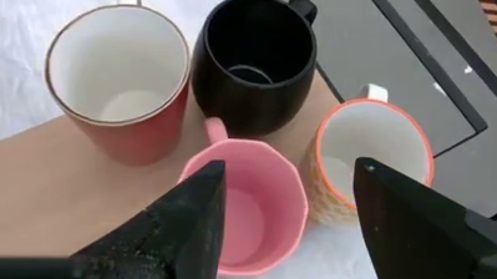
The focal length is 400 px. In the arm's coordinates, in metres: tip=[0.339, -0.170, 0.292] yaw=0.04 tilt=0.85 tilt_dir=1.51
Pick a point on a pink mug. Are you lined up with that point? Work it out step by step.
Pink mug: at (265, 196)
Spot straight below the gripper: (222, 273)
Error right in the picture ≈ 0.027 m
Error up in the picture ≈ 0.050 m
Picture right, in the arm's axes = (cos(yaw), sin(yaw)) = (cos(0.04), sin(0.04)) = (0.999, 0.040)
Picture up, in the arm's axes = (-sin(yaw), cos(yaw)) = (-0.040, 0.999)
Move = error right × picture right + error up × picture up = 0.027 × (0.999, 0.040) + 0.050 × (-0.040, 0.999) = (0.025, 0.051) m
Target = tip + move = (0.339, -0.170) + (0.025, 0.051) = (0.364, -0.119) m
Distance to move = √(0.025² + 0.051²) = 0.057 m
Lined up (within 0.02 m)? 0.057 ≥ 0.02, so no
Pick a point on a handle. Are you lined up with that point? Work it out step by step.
Handle: at (216, 127)
Spot straight below the gripper: (222, 273)
Error right in the picture ≈ -0.015 m
Error up in the picture ≈ 0.094 m
Picture right, in the arm's axes = (cos(yaw), sin(yaw)) = (cos(0.04), sin(0.04)) = (0.999, 0.040)
Picture up, in the arm's axes = (-sin(yaw), cos(yaw)) = (-0.040, 0.999)
Move = error right × picture right + error up × picture up = -0.015 × (0.999, 0.040) + 0.094 × (-0.040, 0.999) = (-0.019, 0.093) m
Target = tip + move = (0.339, -0.170) + (-0.019, 0.093) = (0.320, -0.077) m
Distance to move = √((-0.019)² + 0.093²) = 0.095 m
Lined up (within 0.02 m)? 0.095 ≥ 0.02, so no
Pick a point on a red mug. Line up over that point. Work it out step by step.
Red mug: at (118, 51)
Spot straight below the gripper: (222, 273)
Error right in the picture ≈ -0.087 m
Error up in the picture ≈ 0.129 m
Picture right, in the arm's axes = (cos(yaw), sin(yaw)) = (cos(0.04), sin(0.04)) = (0.999, 0.040)
Picture up, in the arm's axes = (-sin(yaw), cos(yaw)) = (-0.040, 0.999)
Move = error right × picture right + error up × picture up = -0.087 × (0.999, 0.040) + 0.129 × (-0.040, 0.999) = (-0.092, 0.125) m
Target = tip + move = (0.339, -0.170) + (-0.092, 0.125) = (0.247, -0.045) m
Distance to move = √((-0.092)² + 0.125²) = 0.155 m
Lined up before moving (within 0.02 m)? 0.155 ≥ 0.02, so no
